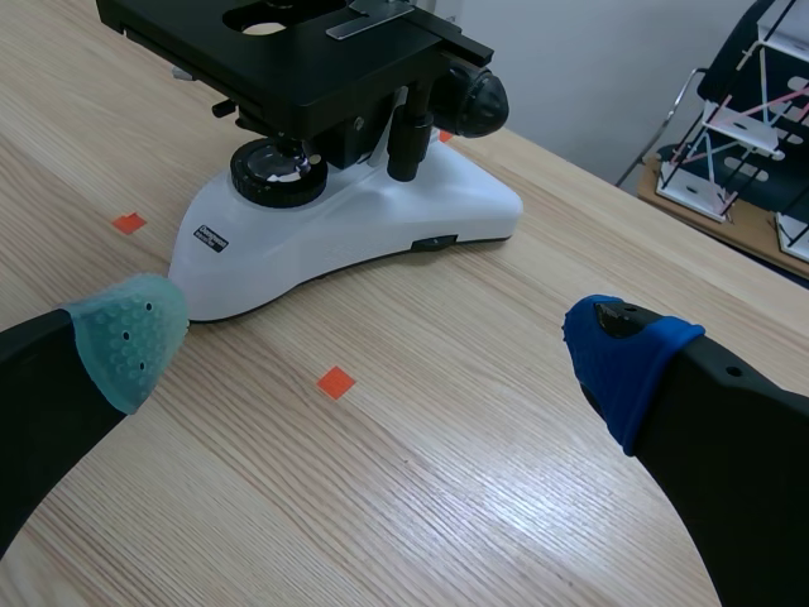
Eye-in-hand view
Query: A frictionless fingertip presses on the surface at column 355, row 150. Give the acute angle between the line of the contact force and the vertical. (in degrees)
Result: 87 deg
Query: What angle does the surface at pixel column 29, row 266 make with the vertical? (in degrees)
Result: 90 deg
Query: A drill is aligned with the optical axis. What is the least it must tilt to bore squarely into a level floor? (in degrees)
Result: 40 deg
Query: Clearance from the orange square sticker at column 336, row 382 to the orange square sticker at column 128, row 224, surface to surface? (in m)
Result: 0.198 m
